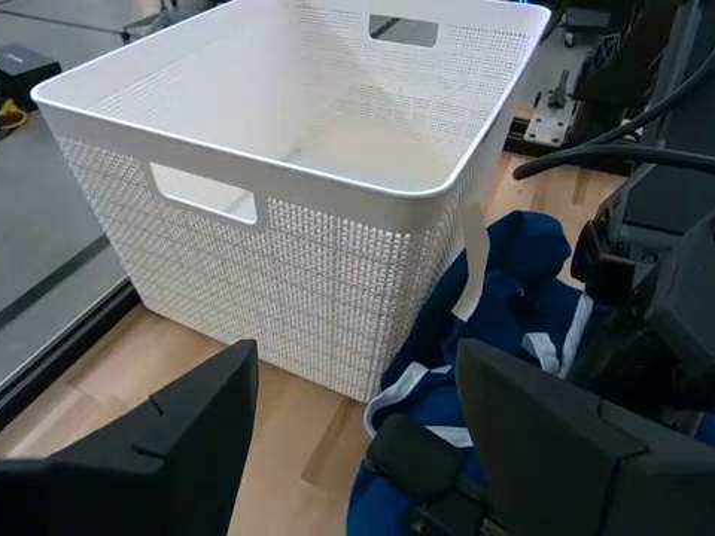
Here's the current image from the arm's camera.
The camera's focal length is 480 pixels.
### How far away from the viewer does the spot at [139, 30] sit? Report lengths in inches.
127.2 in

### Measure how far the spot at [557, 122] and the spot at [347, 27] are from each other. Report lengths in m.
0.359 m

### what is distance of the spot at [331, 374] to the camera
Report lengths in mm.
379 mm

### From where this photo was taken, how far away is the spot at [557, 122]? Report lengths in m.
0.735 m

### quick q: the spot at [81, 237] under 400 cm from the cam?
Yep

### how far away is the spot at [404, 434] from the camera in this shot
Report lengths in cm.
21.5 cm

